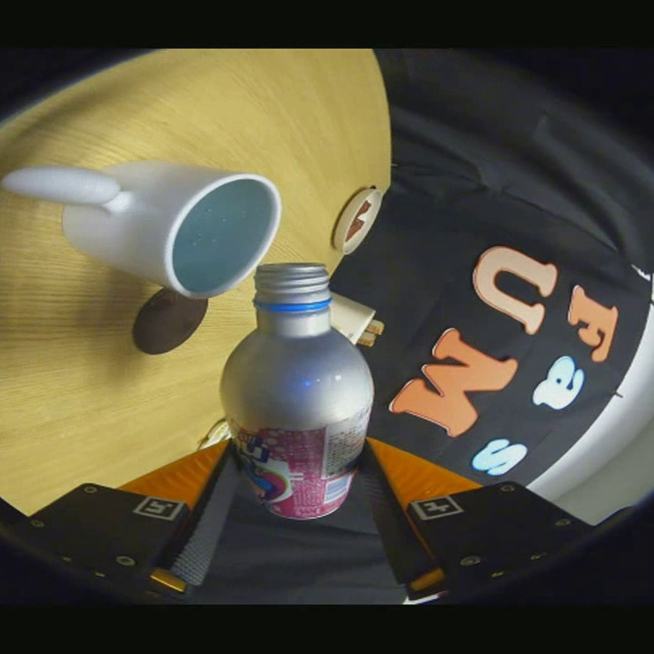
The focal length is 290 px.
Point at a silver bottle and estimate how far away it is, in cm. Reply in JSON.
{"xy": [294, 381], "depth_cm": 10.2}
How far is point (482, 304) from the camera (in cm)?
67.1
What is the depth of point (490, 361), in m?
0.675
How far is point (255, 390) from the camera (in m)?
0.105
